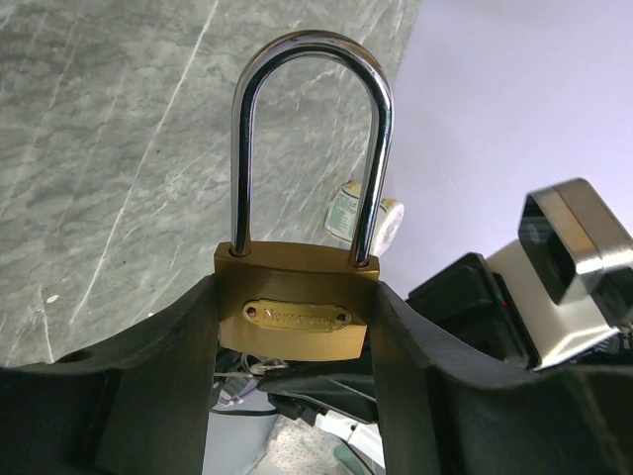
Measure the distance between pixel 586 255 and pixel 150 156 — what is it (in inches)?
10.94

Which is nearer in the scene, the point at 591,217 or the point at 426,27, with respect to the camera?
the point at 591,217

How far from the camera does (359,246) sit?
0.13m

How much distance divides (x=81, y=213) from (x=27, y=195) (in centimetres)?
3.7

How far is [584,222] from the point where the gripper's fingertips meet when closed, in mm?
115

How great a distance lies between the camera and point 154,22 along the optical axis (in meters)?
0.25

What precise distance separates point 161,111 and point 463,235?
0.54 m

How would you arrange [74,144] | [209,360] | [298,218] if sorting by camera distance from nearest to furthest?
[209,360] < [74,144] < [298,218]

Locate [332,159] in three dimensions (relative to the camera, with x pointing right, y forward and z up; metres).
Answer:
(0.025, 0.555, 0.115)

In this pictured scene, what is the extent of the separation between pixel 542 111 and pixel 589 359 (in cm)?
48.8

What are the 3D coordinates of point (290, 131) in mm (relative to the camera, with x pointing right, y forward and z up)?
(-28, 432, 121)

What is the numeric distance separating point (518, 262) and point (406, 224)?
0.53 m

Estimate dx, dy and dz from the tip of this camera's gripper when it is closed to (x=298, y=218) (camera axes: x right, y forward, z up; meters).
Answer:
(-0.018, 0.397, 0.048)

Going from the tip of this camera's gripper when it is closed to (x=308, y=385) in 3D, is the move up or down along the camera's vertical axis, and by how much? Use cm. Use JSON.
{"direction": "down", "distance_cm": 5.7}

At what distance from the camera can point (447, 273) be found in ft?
0.64

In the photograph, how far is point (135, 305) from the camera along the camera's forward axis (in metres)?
0.35

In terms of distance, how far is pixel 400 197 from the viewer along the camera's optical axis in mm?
708

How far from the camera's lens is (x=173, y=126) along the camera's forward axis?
0.969 feet

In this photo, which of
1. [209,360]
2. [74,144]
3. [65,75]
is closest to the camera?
[209,360]

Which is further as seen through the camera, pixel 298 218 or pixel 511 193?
pixel 511 193

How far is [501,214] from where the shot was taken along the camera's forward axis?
2.071 ft

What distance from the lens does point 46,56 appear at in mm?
205

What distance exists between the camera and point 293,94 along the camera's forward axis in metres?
0.41

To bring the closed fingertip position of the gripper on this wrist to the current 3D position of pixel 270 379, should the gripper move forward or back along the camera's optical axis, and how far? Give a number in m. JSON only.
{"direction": "forward", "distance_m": 0.046}

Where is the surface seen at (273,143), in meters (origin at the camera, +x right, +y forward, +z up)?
(-0.045, 0.415, 0.103)

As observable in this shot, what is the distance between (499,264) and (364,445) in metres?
0.37

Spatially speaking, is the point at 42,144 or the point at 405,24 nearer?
the point at 42,144
